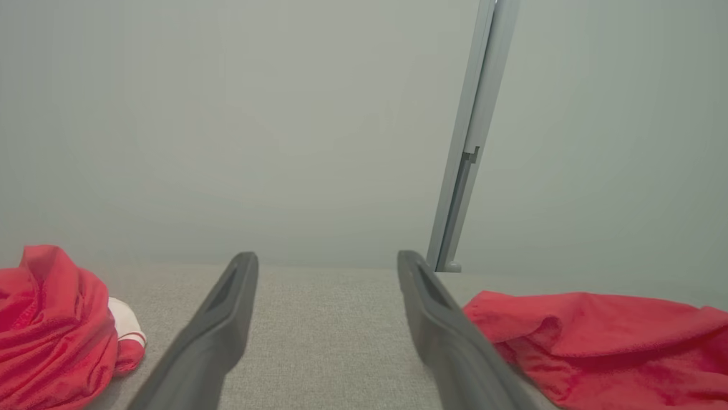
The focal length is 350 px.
Which is further off, the garment at (635, 365) or point (341, 284)?
(A) point (341, 284)
(B) the garment at (635, 365)
Answer: (A)
Is point (484, 383) nearer the camera than point (5, 284) is?
(A) No
(B) Yes
Answer: (B)
Which lies at the greater depth: point (366, 345) or point (648, 61)?
(A) point (648, 61)
(B) point (366, 345)
Answer: (A)
